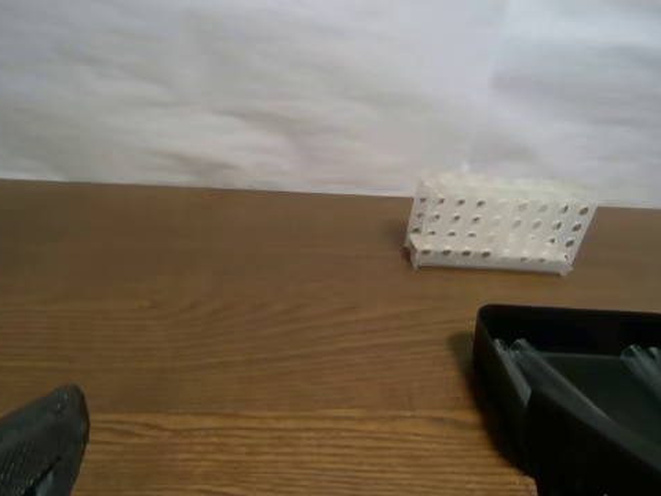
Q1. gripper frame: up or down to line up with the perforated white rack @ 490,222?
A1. down

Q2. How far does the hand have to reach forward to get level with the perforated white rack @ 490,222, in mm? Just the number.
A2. 373

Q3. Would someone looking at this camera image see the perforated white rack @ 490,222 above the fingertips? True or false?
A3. true

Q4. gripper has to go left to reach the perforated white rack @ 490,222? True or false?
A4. false

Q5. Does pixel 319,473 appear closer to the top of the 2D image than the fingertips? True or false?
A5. false

